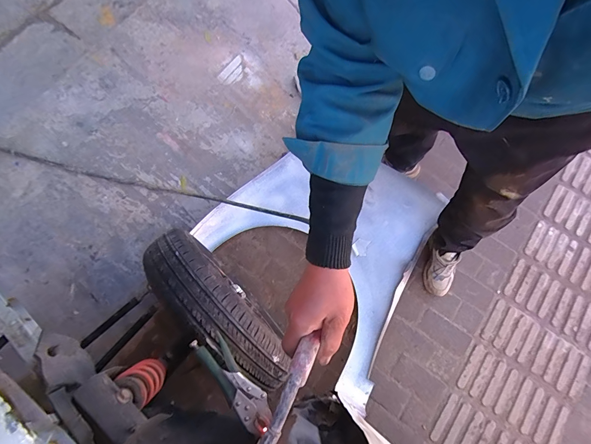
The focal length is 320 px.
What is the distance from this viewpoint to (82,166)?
1188 mm

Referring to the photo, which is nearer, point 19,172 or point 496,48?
point 496,48

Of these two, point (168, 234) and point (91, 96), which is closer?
point (168, 234)

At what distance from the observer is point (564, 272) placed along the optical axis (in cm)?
128.5

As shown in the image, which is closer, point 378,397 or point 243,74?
point 378,397

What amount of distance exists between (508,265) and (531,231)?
18.9 cm

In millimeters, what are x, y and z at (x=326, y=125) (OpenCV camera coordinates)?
(38, -117, 386)

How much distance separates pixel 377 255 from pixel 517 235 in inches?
23.87

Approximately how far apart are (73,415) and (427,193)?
1243mm

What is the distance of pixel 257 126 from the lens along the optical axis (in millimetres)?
1369

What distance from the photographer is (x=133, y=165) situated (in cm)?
123.4

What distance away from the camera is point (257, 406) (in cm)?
59.6

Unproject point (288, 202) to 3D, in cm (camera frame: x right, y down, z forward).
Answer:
(-2.9, -8.0, 128.8)

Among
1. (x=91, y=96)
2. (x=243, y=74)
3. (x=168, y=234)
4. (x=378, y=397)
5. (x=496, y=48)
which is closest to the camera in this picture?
(x=496, y=48)

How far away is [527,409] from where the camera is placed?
1.135 meters

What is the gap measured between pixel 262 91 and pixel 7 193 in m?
1.024

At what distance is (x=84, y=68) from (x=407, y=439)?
5.880 feet

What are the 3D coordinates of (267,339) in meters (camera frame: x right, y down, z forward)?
(-0.063, 0.270, 0.732)

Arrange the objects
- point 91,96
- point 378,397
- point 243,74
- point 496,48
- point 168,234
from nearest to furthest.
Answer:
point 496,48, point 168,234, point 378,397, point 91,96, point 243,74

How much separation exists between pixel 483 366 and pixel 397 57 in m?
1.252

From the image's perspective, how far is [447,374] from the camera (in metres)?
1.149

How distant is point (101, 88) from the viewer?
1.241 metres

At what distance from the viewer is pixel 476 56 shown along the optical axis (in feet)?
0.850
